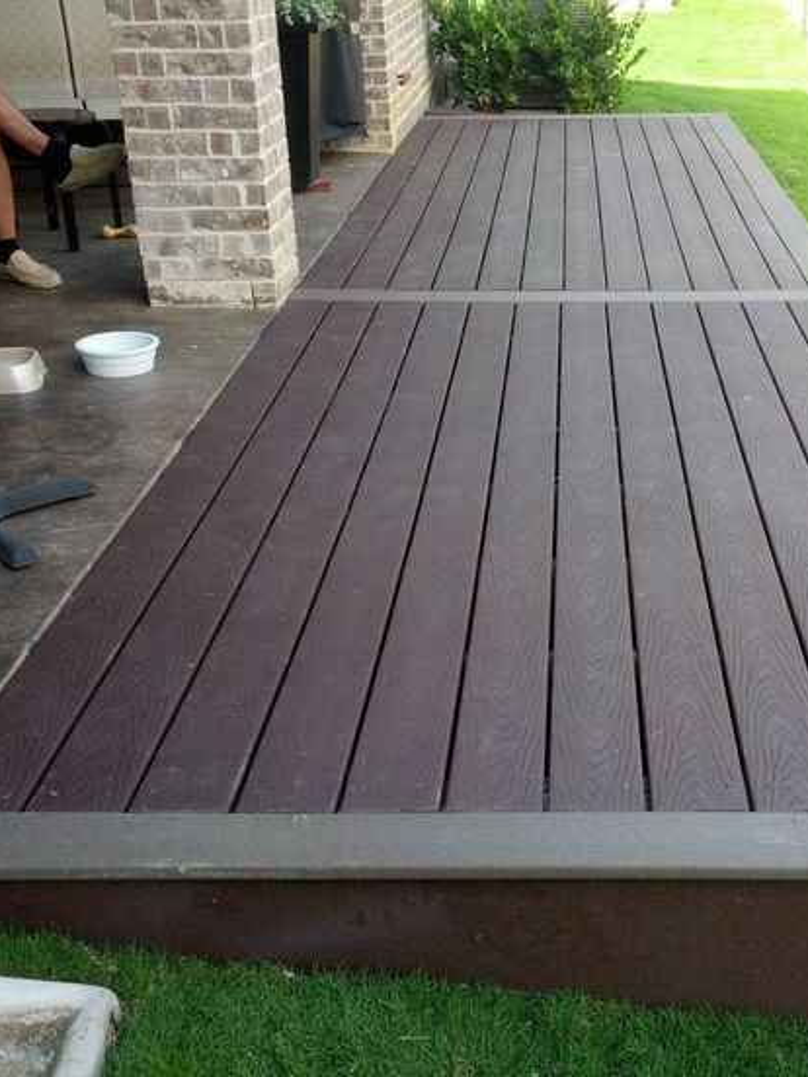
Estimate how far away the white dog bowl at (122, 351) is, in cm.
355.4
